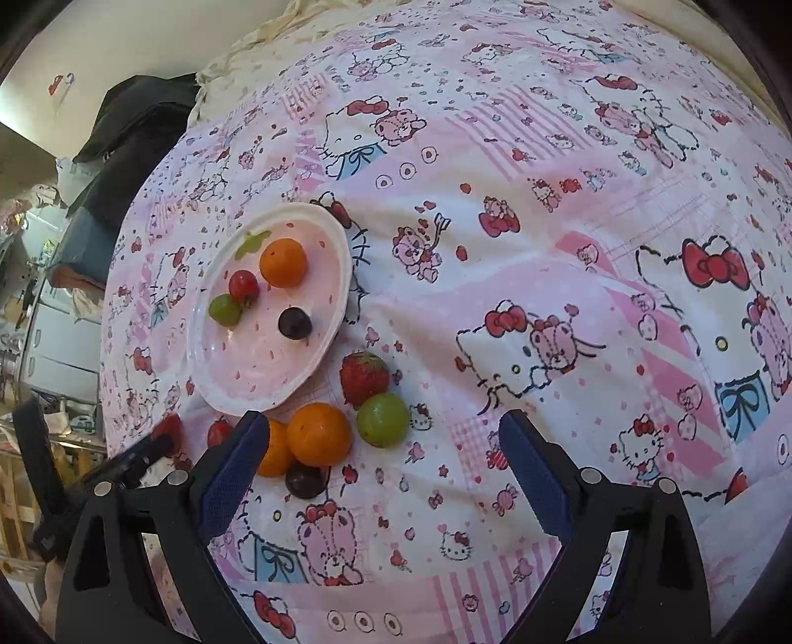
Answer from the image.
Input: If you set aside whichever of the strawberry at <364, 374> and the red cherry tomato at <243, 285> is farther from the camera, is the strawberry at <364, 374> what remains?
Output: yes
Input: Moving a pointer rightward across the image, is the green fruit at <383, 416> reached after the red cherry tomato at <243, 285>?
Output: yes
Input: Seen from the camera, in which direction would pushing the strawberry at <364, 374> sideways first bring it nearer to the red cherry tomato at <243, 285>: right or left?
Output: left
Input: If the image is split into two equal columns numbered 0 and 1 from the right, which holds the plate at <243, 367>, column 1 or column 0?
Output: column 1
